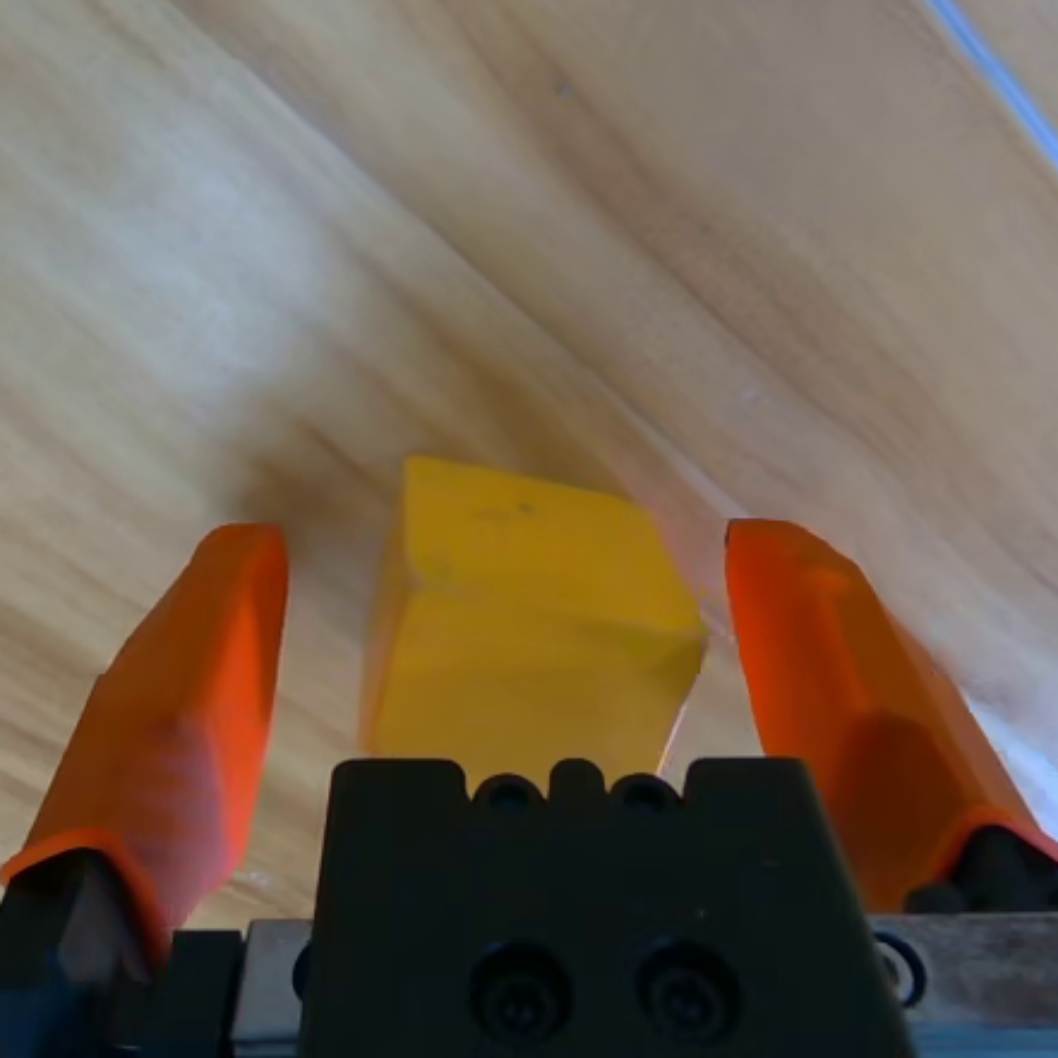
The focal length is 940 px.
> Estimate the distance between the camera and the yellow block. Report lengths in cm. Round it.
Approx. 12 cm.
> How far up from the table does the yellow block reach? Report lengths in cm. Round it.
Approx. 4 cm.
